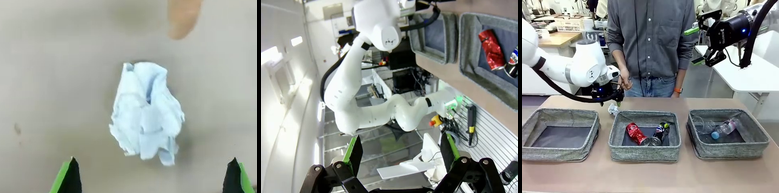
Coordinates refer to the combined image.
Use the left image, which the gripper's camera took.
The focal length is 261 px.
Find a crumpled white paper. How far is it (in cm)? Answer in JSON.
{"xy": [148, 111], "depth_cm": 15.7}
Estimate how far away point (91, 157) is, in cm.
20.7
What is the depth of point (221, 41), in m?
0.194
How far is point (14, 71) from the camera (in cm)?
19.3
